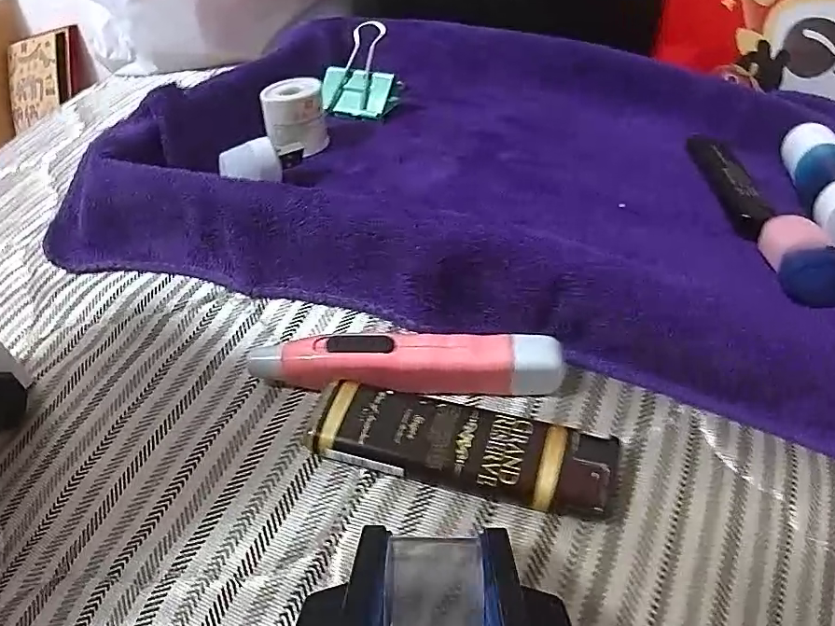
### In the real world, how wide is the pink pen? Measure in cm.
about 1.5 cm

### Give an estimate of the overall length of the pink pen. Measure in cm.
about 8.9 cm

